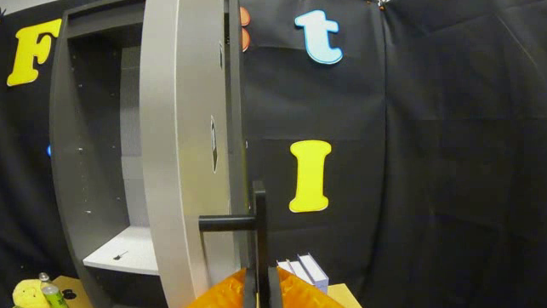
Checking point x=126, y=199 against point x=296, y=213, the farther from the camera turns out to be point x=296, y=213.
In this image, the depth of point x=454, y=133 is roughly 27 in.
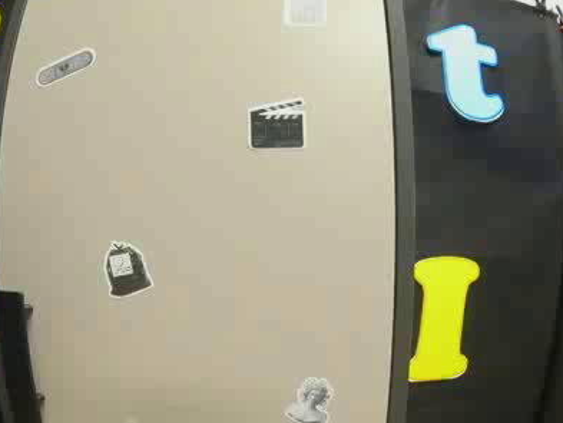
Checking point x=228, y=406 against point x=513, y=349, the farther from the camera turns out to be point x=513, y=349.
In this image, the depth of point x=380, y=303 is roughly 14 in.
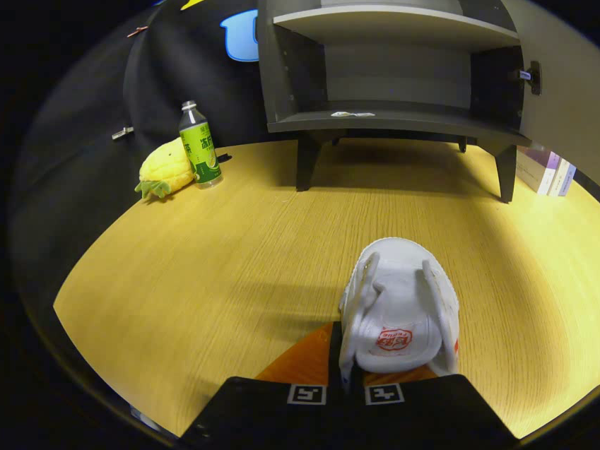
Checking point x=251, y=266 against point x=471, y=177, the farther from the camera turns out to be point x=471, y=177.
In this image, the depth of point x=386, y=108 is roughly 12 in.
